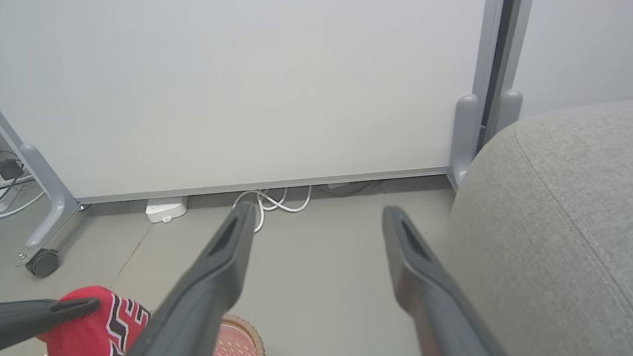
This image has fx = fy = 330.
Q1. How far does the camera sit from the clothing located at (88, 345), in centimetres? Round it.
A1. Maybe 21 centimetres.

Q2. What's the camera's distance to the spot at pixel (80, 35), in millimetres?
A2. The camera is 573 millimetres from the spot at pixel (80, 35).

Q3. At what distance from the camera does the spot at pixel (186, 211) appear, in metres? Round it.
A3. About 0.83 metres.

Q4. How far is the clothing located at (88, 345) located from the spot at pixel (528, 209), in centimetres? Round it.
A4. About 34 centimetres.

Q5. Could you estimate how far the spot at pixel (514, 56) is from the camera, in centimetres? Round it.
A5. It's 56 centimetres away.

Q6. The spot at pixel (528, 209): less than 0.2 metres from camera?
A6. No.

